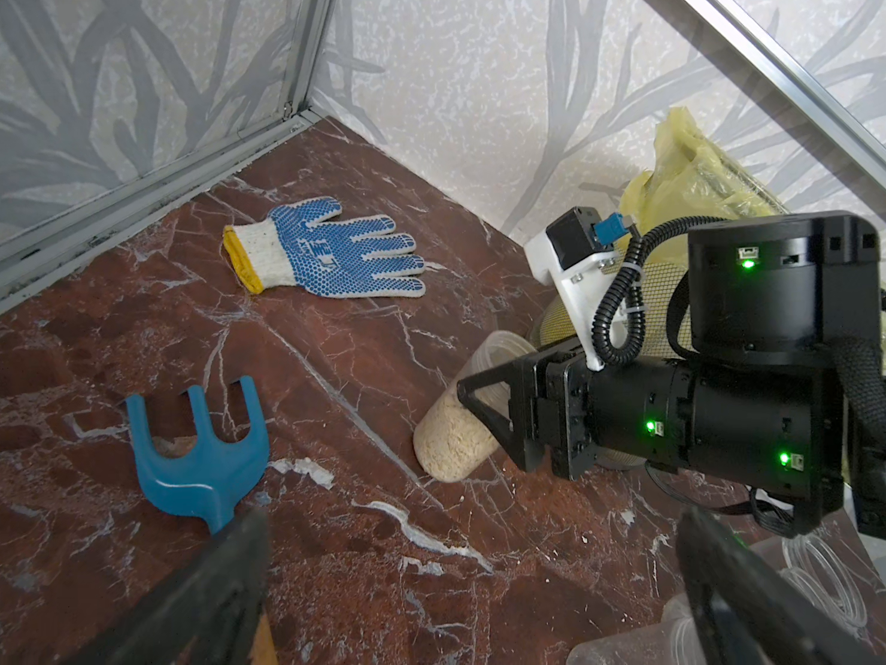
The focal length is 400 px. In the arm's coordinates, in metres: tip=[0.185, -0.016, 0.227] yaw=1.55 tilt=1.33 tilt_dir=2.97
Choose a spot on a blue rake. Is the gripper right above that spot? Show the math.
Blue rake: pixel (197, 456)
Spot straight below the gripper: (269, 663)
Error right in the image ~ -0.079 m
Error up in the image ~ 0.086 m
Image right, in the arm's axes = (cos(yaw), sin(yaw)) = (cos(1.55), sin(1.55)) = (0.021, 1.000)
Image up, in the arm's axes = (-sin(yaw), cos(yaw)) = (-1.000, 0.021)
Move = error right * image right + error up * image up = -0.079 * (0.021, 1.000) + 0.086 * (-1.000, 0.021) = (-0.088, -0.077) m
Target = tip + move = (0.185, -0.016) + (-0.088, -0.077) = (0.097, -0.093) m
Distance to move = sqrt((-0.088)**2 + (-0.077)**2) = 0.117 m
Lined up (within 0.02 m)? 0.117 >= 0.02, so no
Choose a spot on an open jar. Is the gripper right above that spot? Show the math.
Open jar: pixel (457, 426)
Spot straight below the gripper: (269, 663)
Error right in the image ~ 0.083 m
Error up in the image ~ 0.135 m
Image right, in the arm's axes = (cos(yaw), sin(yaw)) = (cos(1.55), sin(1.55)) = (0.021, 1.000)
Image up, in the arm's axes = (-sin(yaw), cos(yaw)) = (-1.000, 0.021)
Move = error right * image right + error up * image up = 0.083 * (0.021, 1.000) + 0.135 * (-1.000, 0.021) = (-0.133, 0.086) m
Target = tip + move = (0.185, -0.016) + (-0.133, 0.086) = (0.052, 0.070) m
Distance to move = sqrt((-0.133)**2 + 0.086**2) = 0.158 m
Lined up (within 0.02 m)? 0.158 >= 0.02, so no
